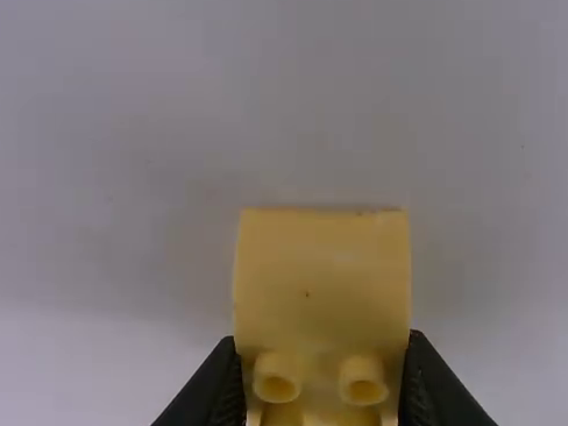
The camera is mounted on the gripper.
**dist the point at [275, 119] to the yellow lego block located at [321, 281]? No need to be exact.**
~3 cm.

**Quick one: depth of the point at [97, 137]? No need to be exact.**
~8 cm.

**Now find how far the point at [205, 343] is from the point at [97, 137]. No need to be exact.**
~6 cm.

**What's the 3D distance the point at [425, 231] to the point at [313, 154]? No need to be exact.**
~3 cm.

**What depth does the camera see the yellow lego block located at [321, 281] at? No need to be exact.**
~9 cm.

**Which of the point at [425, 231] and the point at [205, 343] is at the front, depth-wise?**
The point at [425, 231].

